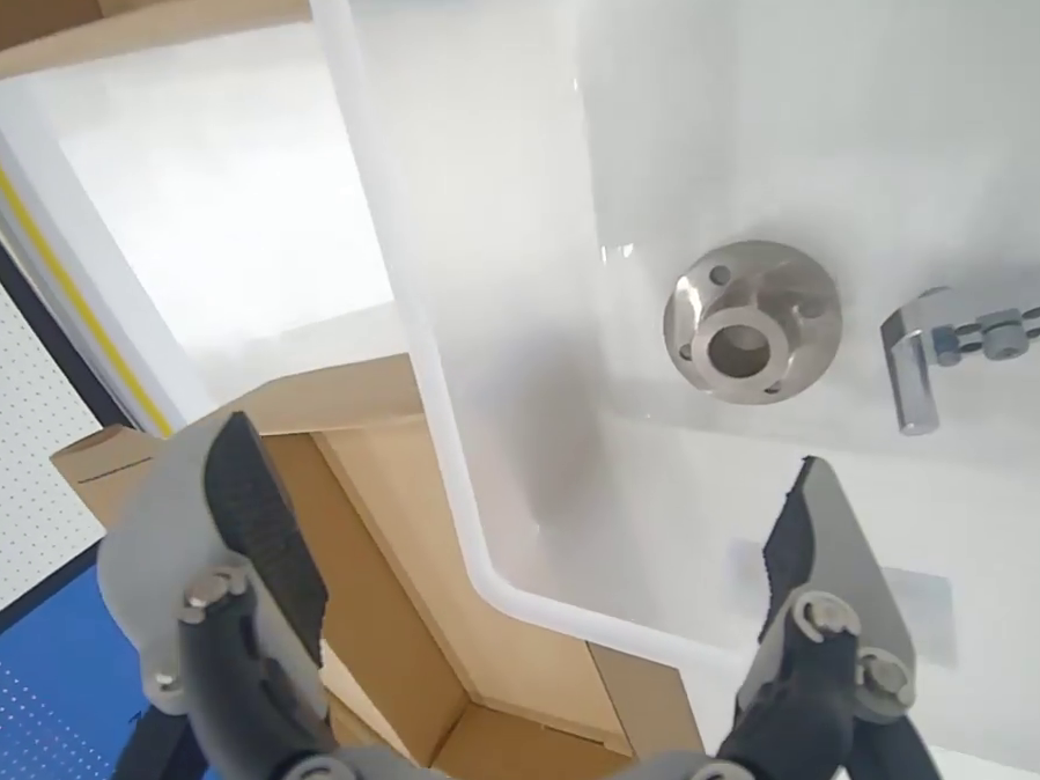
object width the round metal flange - 5.4 cm
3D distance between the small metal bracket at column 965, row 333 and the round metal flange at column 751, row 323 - 5.5 cm
